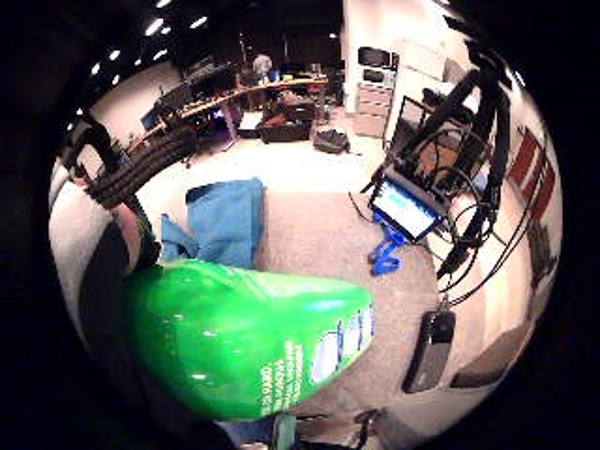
I'm trying to tell which is farther from the camera, the surface at column 377, row 156 or the surface at column 392, row 327.
Answer:
the surface at column 377, row 156
The surface at column 205, row 210 — depth? I need it in m.
Answer:
0.259 m
i need the depth for the surface at column 366, row 141
I need it in m.
Answer:
1.456 m
the depth at the surface at column 263, row 150? I need it in m.
Answer:
1.464 m
Need to know the nearer one: the surface at column 280, row 237 or the surface at column 201, row 252.
Answer:
the surface at column 201, row 252
Can you estimate how far the surface at column 377, row 156 is from the surface at column 366, row 141? I need it in m.
Answer:
0.325 m
